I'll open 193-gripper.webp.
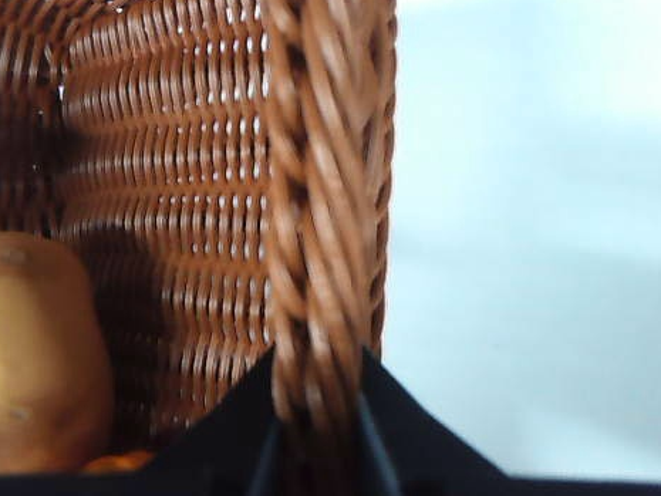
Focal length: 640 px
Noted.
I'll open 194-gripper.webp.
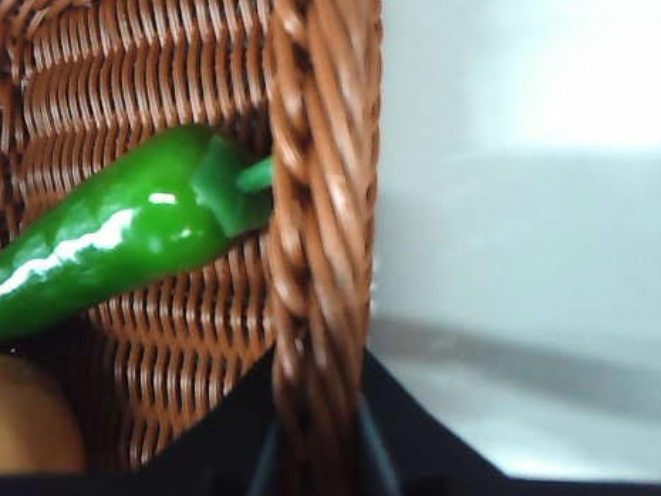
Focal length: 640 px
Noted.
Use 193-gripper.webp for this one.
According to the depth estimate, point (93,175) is 9.1 inches from the camera.
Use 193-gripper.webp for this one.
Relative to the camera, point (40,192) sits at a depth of 9.5 inches.
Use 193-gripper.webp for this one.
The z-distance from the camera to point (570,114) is 10.9 inches.
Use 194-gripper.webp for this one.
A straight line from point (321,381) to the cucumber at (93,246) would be 3.3 inches long.
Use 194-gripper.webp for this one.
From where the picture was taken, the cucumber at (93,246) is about 6.2 inches away.
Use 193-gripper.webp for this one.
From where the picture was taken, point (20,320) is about 6.9 inches away.
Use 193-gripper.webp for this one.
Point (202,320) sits 7.9 inches from the camera.
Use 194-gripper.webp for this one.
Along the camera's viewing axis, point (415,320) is 6.7 inches out.
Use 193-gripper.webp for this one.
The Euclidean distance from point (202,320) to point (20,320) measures 2.0 inches.
